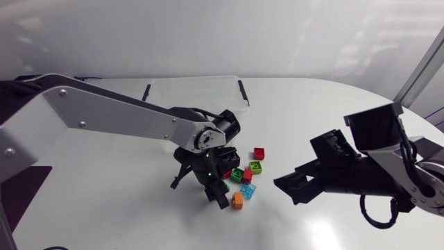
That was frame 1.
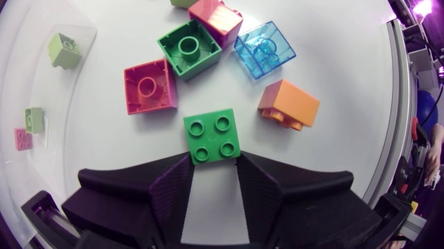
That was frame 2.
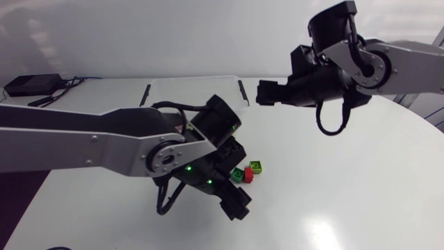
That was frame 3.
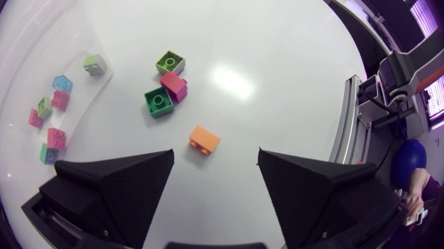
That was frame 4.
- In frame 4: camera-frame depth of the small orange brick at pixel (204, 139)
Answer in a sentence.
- Its depth is about 17.5cm.
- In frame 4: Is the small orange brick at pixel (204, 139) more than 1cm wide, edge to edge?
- yes
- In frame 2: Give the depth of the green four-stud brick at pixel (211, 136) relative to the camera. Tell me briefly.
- Depth: 9.8cm.
